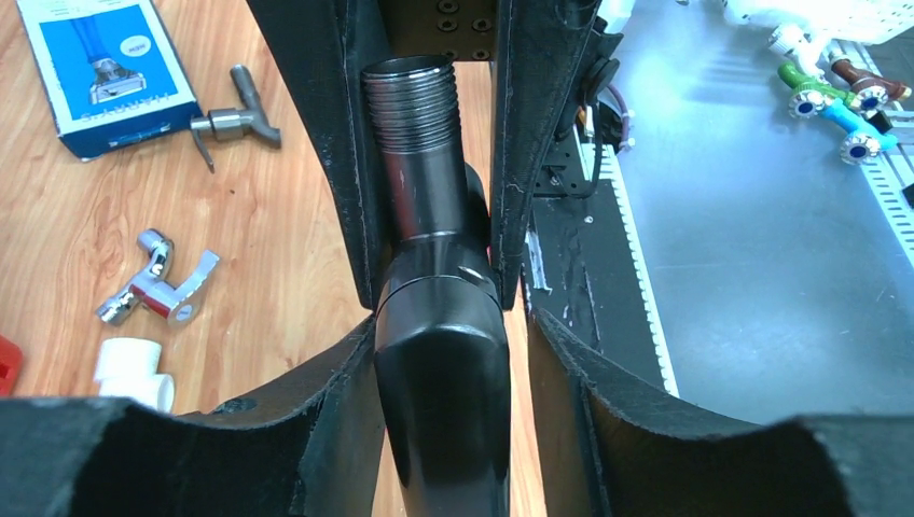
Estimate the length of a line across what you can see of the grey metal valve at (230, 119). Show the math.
Physical size ≈ 7.3 cm
Endpoints: (194, 138), (261, 104)
Apparent size = √((261 − 194)² + (138 − 104)²) = 75 px
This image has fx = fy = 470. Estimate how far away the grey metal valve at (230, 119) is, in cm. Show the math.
Distance = focal length × physical size ÷ apparent size = 470 × 7.3 ÷ 75 = 45.7 cm
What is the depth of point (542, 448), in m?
0.12
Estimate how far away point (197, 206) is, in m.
0.43
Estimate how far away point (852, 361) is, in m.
0.46
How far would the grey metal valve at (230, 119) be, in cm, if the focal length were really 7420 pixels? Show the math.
Distance = focal length × physical size ÷ apparent size = 7420 × 7.3 ÷ 75 = 722.2 cm
